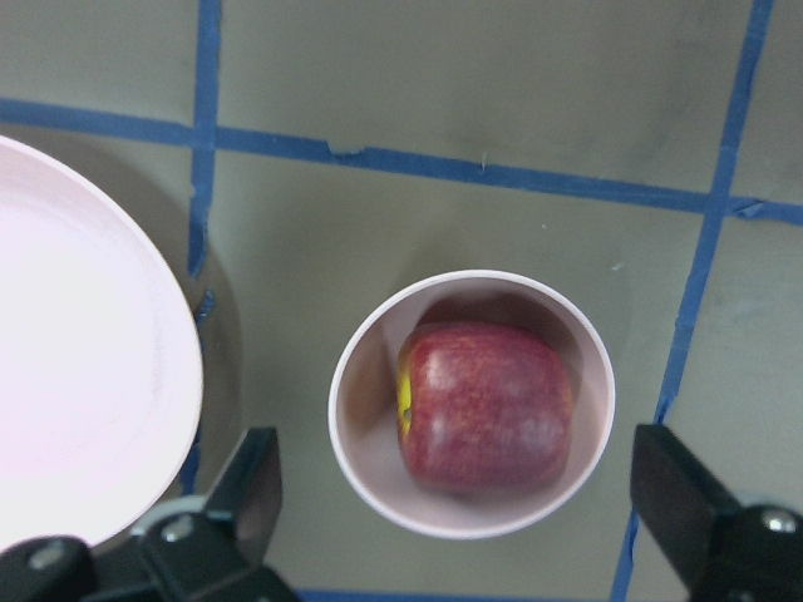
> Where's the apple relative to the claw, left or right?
right
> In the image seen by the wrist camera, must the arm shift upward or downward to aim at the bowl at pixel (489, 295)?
up
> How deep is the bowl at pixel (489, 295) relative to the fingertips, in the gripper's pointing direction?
~10.9 centimetres
